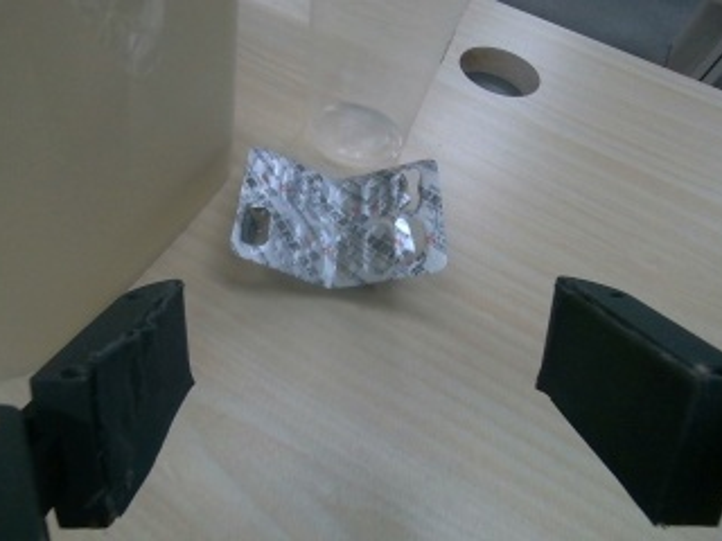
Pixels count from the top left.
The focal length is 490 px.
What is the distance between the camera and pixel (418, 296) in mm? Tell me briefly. 202 mm, roughly.
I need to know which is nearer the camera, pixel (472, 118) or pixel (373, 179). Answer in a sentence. That would be pixel (373, 179).
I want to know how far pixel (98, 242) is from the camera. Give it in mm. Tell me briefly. Around 147 mm.
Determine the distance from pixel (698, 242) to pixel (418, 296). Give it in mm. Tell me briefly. roughly 152 mm
